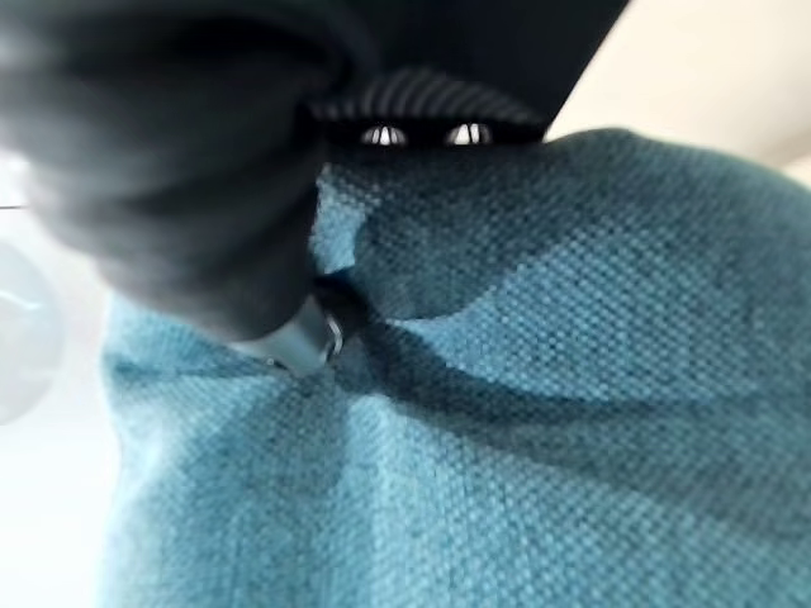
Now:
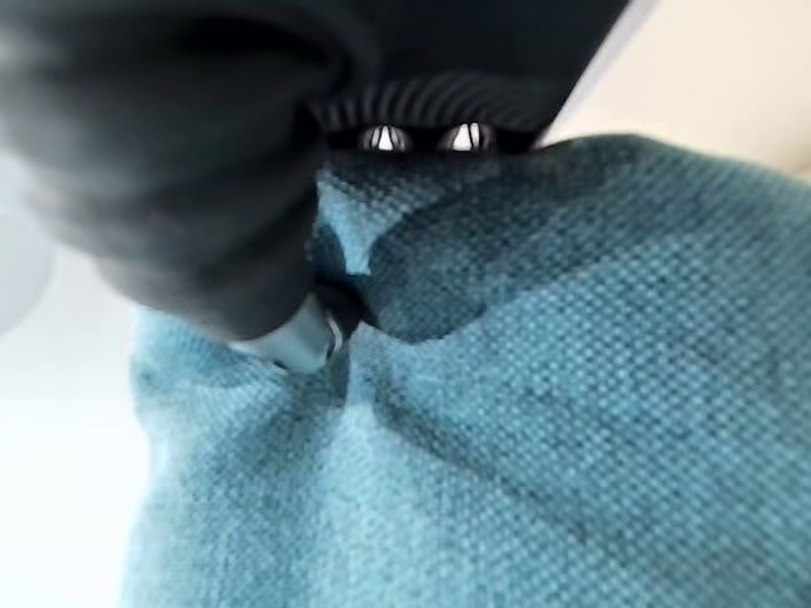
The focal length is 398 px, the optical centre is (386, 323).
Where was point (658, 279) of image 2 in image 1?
[663, 244]
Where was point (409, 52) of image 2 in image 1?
on the gripper
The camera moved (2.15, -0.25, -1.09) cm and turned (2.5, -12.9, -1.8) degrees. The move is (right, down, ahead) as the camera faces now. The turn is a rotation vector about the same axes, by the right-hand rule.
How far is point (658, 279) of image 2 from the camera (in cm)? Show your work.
Match in image 1: (663, 244)
Lens distortion: small
Corrected for the turn = (663, 244) rotated by (-2.5, 12.9, 1.8) degrees = (823, 259)
Parallax in x = 823 - 658 = 165 px
Pixels from centre = 823 - 386 = 437 px
Depth = (focal length · move right - pixels from centre · move ahead) / parallax = (398 · 2.15 - 437 · (-1.09)) / 165 = (855.7 - (-476.33)) / 165 = 1332.03 / 165 = 8.1 cm
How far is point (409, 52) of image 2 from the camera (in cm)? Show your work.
Match in image 1: it moves with the camera, so can't triangulate
Depth by eye ≈ 5.7 cm
